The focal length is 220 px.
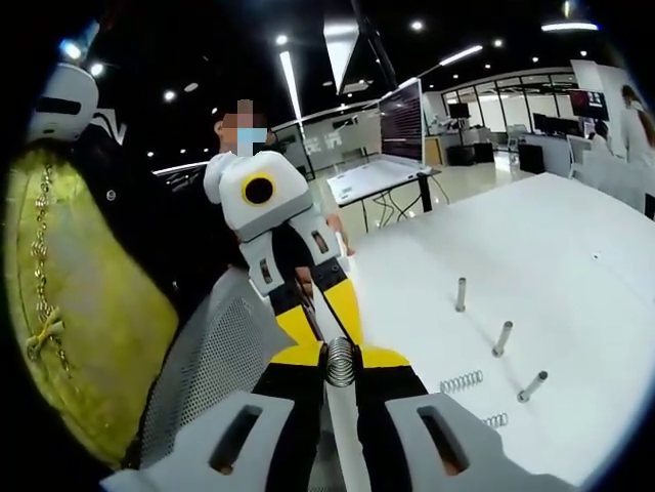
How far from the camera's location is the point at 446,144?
3.914 metres

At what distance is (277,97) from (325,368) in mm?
5452

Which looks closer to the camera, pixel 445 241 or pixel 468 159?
pixel 445 241

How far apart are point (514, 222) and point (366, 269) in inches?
16.27

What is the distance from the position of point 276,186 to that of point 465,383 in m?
0.288

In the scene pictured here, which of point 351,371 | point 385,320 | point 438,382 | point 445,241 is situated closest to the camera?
point 351,371

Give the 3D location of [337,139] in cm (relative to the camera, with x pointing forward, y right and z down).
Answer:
(521.7, 3.0, -292.7)

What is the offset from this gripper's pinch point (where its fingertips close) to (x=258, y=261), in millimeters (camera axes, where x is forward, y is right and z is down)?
(48, -69, -52)

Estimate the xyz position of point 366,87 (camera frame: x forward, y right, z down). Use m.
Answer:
(4.434, 0.798, -4.227)

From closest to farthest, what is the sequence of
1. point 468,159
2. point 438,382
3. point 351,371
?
point 351,371, point 438,382, point 468,159

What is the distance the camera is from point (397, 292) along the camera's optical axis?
1.221 ft

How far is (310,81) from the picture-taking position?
3.798 meters

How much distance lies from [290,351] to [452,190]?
339.0cm

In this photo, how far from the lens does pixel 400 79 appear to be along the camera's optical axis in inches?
167.06

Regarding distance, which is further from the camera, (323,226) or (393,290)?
(393,290)

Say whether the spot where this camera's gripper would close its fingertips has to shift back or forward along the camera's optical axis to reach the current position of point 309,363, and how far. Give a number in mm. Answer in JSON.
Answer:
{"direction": "back", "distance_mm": 41}

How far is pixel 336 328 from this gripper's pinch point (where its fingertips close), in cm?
23.0

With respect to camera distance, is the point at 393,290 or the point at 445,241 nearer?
the point at 393,290

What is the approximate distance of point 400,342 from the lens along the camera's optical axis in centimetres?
27.9

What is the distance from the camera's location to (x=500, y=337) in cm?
18.4

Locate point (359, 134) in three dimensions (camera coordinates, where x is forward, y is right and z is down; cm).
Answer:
(509.0, 61.8, -303.2)

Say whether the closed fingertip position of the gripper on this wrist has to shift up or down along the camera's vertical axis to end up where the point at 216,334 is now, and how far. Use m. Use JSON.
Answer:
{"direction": "down", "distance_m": 0.035}

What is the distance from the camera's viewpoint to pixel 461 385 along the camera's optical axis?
187mm

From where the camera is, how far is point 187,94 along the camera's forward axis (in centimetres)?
226.6

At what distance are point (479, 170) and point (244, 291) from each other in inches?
180.64

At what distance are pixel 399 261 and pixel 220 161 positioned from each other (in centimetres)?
39.1

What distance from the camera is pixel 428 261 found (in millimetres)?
420
